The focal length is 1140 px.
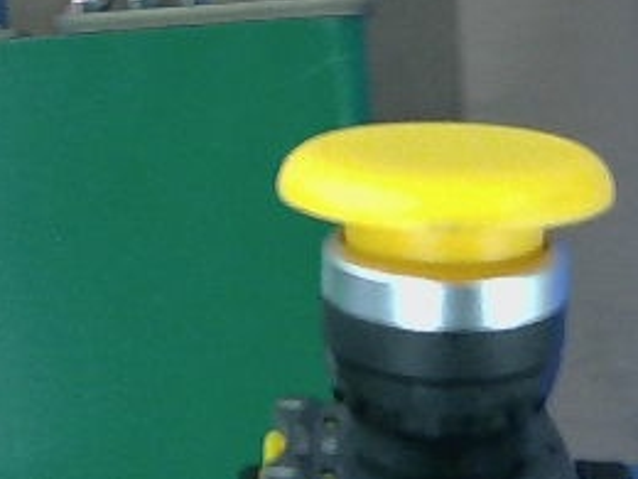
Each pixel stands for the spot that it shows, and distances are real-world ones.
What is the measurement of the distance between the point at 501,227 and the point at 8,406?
205 millimetres

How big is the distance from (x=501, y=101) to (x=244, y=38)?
0.370ft

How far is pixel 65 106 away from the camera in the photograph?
0.296m

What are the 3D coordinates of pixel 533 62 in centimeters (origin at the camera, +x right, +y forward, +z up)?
(7.1, 37.4, 5.9)

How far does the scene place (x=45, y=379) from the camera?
0.306 meters

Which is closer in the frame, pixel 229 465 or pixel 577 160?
pixel 577 160

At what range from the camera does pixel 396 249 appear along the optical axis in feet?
0.452

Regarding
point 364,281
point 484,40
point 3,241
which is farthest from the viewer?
point 484,40

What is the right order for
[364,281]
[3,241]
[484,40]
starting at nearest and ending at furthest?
1. [364,281]
2. [3,241]
3. [484,40]

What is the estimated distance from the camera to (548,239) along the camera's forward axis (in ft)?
0.476

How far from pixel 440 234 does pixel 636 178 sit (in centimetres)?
26.3

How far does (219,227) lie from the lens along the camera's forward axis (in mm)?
304

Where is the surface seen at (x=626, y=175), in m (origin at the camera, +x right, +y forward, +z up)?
(0.103, 0.381, 0.021)

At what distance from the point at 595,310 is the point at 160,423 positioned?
0.514 feet

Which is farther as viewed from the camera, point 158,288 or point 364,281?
point 158,288

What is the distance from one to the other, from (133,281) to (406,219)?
0.592 ft

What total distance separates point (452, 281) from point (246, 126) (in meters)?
0.174

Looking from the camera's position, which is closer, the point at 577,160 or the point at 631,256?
the point at 577,160

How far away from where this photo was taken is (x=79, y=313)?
305 millimetres

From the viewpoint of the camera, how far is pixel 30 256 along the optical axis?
0.991ft

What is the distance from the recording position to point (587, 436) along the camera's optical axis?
391 millimetres

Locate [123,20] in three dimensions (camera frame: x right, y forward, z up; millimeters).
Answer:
(-51, 297, 57)

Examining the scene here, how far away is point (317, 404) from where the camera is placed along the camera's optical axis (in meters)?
0.156
